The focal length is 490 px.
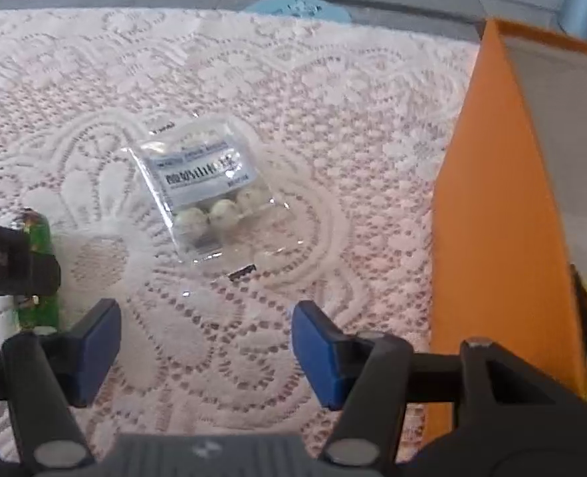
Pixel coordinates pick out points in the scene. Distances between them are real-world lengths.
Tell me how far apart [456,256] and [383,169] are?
97mm

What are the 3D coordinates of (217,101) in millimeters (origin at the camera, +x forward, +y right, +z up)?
(332, -51, 94)

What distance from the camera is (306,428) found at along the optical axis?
0.20 meters

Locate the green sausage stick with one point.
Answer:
(36, 233)

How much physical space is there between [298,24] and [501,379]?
384 millimetres

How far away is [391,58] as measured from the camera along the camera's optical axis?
380 mm

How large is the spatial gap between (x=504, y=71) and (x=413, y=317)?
122 mm

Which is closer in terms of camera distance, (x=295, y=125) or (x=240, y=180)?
(x=240, y=180)

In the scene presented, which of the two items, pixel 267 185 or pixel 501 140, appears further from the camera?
pixel 267 185

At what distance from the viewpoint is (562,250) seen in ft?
0.39

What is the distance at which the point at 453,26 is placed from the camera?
1271mm

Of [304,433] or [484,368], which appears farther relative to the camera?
[304,433]

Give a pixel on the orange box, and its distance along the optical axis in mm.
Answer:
(495,223), 174 mm

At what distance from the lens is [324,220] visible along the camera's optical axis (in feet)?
0.90

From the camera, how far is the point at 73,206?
0.875ft

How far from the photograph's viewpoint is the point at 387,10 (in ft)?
4.26

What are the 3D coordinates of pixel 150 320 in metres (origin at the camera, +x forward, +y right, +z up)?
(0.228, -0.067, -0.039)

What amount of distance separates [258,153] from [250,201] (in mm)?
53

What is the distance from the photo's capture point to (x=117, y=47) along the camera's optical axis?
1.223 feet
